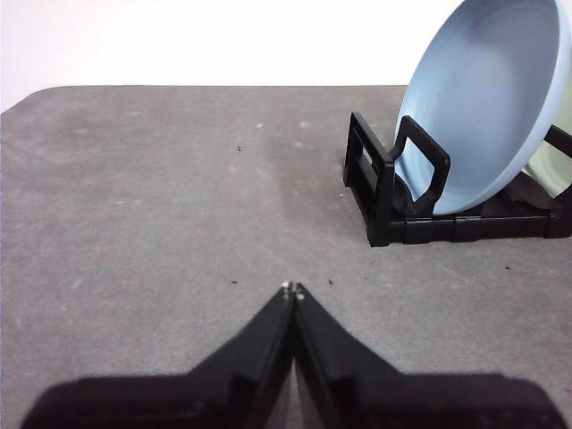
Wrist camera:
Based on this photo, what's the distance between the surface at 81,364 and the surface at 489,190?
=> Roughly 0.29 m.
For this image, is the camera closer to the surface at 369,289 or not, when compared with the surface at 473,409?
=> No.
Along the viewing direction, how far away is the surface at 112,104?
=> Depth: 0.64 m.
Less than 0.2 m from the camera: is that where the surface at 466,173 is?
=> No.
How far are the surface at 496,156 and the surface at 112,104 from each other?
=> Approximately 0.56 m.
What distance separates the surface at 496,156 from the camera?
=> Roughly 0.31 m.
